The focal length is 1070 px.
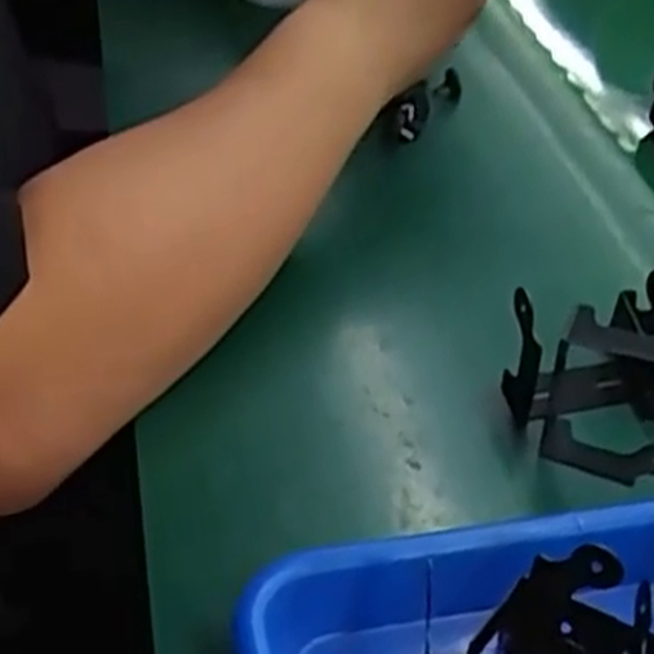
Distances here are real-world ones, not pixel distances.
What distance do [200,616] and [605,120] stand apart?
0.435 meters

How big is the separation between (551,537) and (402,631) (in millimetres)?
60

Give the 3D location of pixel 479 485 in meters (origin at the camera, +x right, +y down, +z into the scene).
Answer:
(0.060, 0.063, 0.420)

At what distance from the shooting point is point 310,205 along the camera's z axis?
1.537 feet

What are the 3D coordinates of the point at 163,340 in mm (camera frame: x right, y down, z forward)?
(-64, 6, 421)

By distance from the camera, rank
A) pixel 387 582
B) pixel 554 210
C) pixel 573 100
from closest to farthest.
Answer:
pixel 387 582 < pixel 554 210 < pixel 573 100

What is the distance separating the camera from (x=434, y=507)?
40.5 centimetres

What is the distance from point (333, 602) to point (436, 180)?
310 mm

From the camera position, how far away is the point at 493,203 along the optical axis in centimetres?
57.5

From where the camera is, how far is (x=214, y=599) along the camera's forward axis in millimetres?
370

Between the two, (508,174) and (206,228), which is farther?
(508,174)

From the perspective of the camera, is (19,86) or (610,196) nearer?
(610,196)

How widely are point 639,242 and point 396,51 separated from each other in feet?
0.552

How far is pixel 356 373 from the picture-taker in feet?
1.549

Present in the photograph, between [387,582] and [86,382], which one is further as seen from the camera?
[86,382]

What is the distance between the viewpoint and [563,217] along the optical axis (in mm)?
557

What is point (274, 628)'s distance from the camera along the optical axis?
1.109ft

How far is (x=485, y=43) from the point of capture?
66.9 cm

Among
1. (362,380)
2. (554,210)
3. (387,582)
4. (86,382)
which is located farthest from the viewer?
(554,210)

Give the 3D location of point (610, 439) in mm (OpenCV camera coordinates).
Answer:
(118, 47, 441)

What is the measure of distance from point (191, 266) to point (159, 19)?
416 millimetres

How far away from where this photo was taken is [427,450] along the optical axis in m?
0.426

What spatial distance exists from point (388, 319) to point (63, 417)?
0.179 meters
